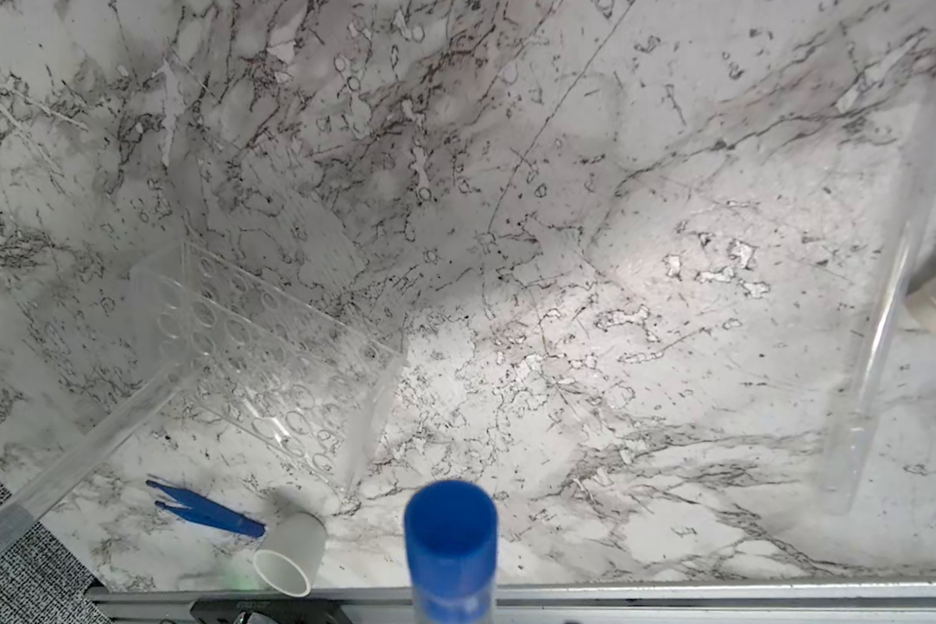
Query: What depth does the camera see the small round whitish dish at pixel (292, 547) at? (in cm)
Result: 37.6 centimetres.
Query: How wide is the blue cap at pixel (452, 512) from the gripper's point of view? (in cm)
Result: 1.4 centimetres.
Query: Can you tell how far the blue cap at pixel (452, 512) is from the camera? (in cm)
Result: 8.9 centimetres.
